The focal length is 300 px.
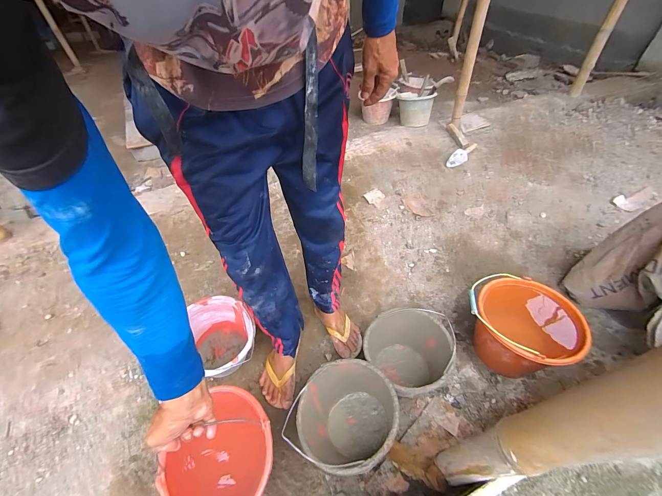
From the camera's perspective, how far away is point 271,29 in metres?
0.27

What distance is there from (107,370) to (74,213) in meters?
0.98

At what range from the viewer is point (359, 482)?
2.445 feet

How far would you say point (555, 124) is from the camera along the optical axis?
2.10m

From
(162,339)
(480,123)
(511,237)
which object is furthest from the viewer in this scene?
(480,123)

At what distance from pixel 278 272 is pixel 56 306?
40.20 inches

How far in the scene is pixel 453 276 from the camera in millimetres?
1174

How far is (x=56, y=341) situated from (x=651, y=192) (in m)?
2.69

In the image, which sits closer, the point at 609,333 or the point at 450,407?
the point at 450,407

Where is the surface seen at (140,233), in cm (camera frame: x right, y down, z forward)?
(-19.7, -1.5, 30.7)

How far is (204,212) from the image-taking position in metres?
0.53

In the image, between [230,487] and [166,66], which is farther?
[230,487]

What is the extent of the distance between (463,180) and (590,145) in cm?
92.4

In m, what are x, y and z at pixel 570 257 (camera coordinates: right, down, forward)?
(0.961, 0.040, 1.185)

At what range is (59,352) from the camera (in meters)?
1.00

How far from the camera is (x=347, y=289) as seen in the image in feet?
3.78

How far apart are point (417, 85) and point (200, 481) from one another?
2.39m

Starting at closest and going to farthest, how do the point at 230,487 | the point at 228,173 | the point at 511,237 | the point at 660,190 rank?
the point at 228,173, the point at 230,487, the point at 511,237, the point at 660,190

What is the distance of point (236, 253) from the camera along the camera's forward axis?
1.847 feet

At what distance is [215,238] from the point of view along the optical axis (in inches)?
22.03

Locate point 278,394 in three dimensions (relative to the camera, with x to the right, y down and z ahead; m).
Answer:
(-0.155, 0.433, 0.873)

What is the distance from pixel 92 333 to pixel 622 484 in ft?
5.19

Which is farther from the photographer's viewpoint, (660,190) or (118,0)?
(660,190)
